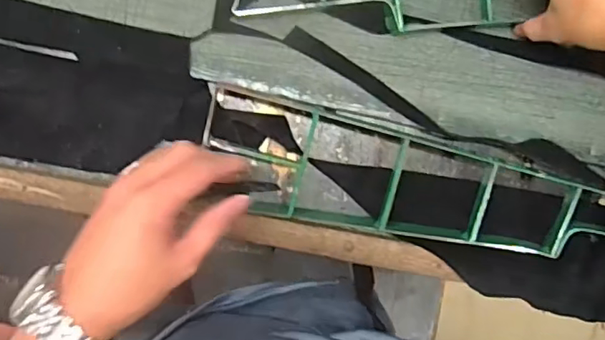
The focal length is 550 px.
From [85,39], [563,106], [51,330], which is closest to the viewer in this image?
[51,330]

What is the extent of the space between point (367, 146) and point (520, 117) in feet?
0.506

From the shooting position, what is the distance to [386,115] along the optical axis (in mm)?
529

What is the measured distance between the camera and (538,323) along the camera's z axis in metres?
1.732

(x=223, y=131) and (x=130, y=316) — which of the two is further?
(x=223, y=131)

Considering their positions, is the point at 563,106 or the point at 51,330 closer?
the point at 51,330

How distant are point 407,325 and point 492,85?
1.056 meters

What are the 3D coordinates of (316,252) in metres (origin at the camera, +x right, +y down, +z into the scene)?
(0.014, 0.076, 0.531)

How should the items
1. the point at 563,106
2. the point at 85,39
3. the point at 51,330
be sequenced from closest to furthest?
the point at 51,330 → the point at 85,39 → the point at 563,106

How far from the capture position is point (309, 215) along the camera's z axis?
1.808ft

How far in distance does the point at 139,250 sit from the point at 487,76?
361mm

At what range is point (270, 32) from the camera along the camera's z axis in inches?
20.09

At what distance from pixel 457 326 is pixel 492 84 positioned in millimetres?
1362

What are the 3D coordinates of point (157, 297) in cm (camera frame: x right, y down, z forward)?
(-9.5, 8.2, 37.3)

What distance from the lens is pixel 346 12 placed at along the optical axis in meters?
0.522

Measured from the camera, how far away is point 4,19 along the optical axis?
1.596 feet

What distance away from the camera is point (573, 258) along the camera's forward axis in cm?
56.3

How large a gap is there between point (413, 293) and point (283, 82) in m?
1.066

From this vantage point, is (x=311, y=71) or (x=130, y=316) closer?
(x=130, y=316)

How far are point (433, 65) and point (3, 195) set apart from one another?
0.410m

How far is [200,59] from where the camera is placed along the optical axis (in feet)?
1.655

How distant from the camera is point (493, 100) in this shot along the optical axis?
0.537 metres

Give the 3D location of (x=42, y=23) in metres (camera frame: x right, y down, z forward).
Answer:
(-0.231, -0.131, 0.488)
